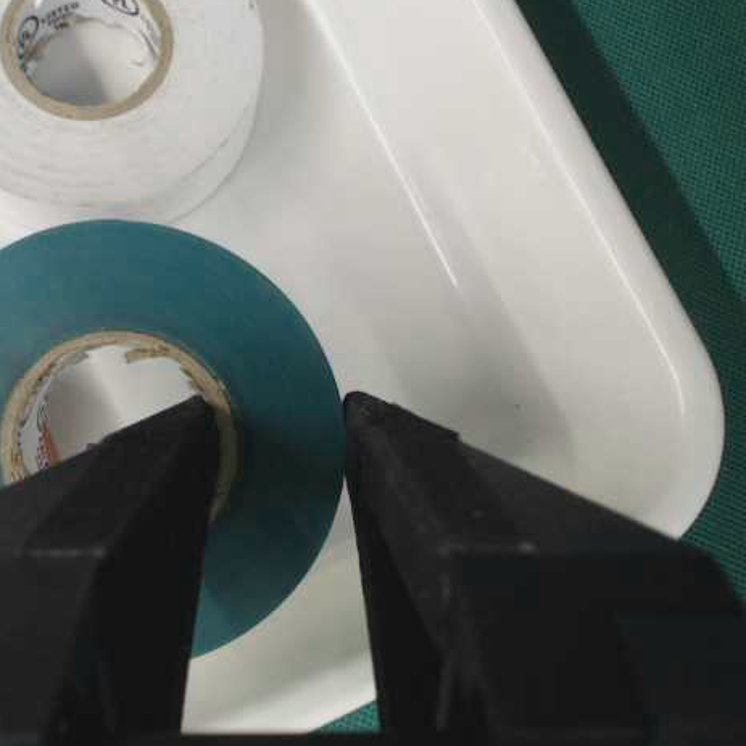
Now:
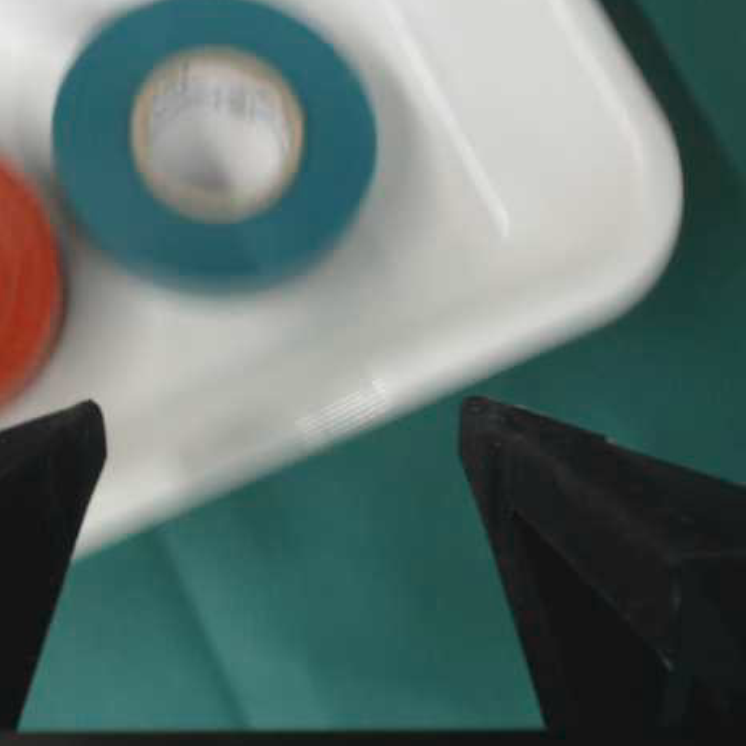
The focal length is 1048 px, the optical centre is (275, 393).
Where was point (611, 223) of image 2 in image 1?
[643, 457]
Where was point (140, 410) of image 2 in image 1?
hidden
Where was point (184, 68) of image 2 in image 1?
hidden
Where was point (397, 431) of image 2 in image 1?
hidden
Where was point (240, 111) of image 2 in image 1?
hidden
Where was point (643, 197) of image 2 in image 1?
[679, 440]
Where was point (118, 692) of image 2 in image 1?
out of view
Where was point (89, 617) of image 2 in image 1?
out of view
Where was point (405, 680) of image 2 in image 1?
out of view
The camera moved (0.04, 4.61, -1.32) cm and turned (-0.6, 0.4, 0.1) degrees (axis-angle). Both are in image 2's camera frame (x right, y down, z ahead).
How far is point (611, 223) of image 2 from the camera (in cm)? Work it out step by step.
Same point in image 1: (643, 457)
Lens distortion: small
Without the rotation = (643, 457) rotated by (0.6, -0.4, -0.1) degrees = (635, 445)
Parallax in y = 445 - 223 = 222 px
Pixels from centre = 445 - 393 = 52 px
Depth = (focal length · move down - pixels from centre · move ahead) / parallax = (1048 · 4.61 - 52 · (-1.32)) / 222 = (4831.28 - (-68.64)) / 222 = 4899.92 / 222 = 22.1 cm
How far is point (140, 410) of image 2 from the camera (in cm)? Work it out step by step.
Same point in image 1: hidden, so can't triangulate
Depth by eye ≈ 23.6 cm
